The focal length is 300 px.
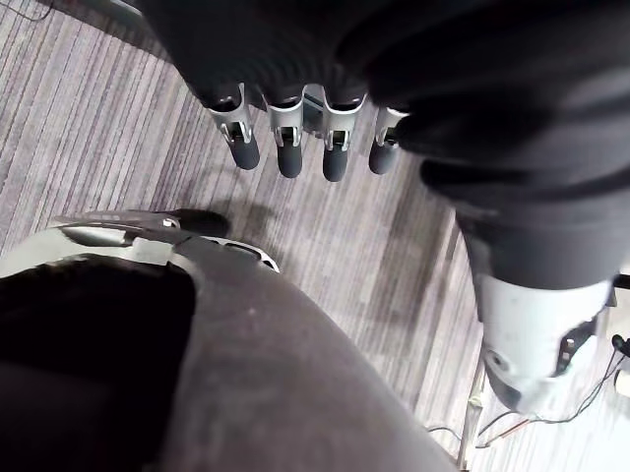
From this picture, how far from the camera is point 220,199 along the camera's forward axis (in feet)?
1.96

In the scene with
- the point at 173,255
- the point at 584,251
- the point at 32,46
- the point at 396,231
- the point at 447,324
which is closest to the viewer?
the point at 584,251

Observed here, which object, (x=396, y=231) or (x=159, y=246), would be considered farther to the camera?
(x=396, y=231)

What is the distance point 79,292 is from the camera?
11.8cm

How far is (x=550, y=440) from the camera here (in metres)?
1.07

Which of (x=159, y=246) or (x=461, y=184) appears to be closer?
(x=461, y=184)

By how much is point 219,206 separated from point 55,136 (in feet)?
0.90

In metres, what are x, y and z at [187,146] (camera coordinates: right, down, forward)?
(-0.258, -0.188, 0.567)

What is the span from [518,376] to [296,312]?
0.08 m

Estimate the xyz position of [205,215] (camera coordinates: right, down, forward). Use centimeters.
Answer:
(-23.0, -5.7, 58.2)

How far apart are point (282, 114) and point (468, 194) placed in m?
0.10

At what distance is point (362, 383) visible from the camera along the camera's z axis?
0.08 metres

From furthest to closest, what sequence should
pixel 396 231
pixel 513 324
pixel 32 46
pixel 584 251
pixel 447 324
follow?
pixel 447 324
pixel 396 231
pixel 32 46
pixel 513 324
pixel 584 251

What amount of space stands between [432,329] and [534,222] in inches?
33.02

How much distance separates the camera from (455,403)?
0.88m

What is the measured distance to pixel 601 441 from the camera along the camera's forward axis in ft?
3.98

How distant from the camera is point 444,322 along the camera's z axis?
33.11 inches

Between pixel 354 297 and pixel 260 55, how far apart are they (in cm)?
68.7

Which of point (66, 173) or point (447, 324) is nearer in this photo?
point (66, 173)

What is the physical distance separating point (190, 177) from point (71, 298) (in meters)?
0.51

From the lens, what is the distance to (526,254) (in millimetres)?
71

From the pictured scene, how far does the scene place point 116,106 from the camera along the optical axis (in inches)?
20.46

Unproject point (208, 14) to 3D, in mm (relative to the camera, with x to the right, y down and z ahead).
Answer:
(-24, -48, 62)
